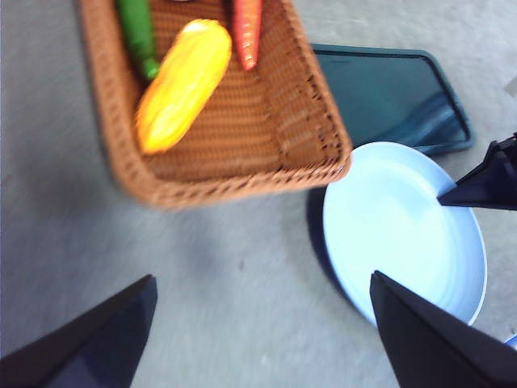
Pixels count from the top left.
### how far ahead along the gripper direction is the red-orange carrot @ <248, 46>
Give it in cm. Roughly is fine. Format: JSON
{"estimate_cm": 29}

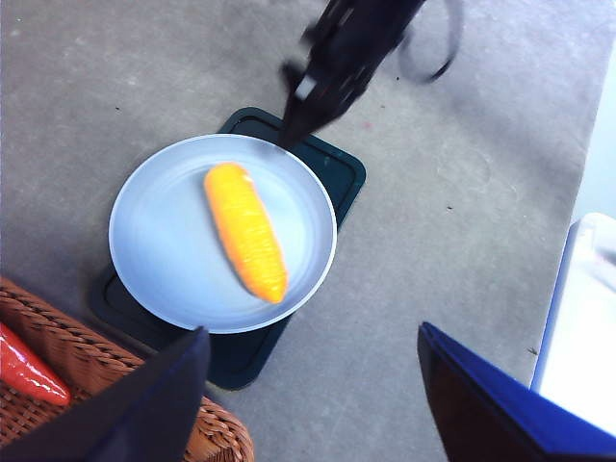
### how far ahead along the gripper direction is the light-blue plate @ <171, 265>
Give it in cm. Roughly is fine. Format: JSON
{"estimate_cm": 27}

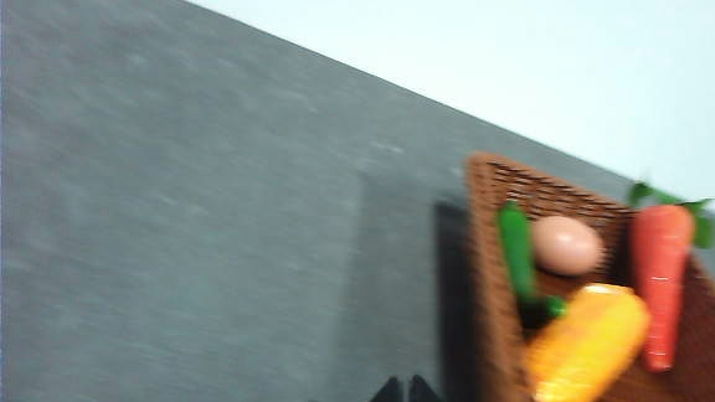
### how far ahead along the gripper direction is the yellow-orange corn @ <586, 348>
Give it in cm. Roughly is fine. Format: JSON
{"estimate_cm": 15}

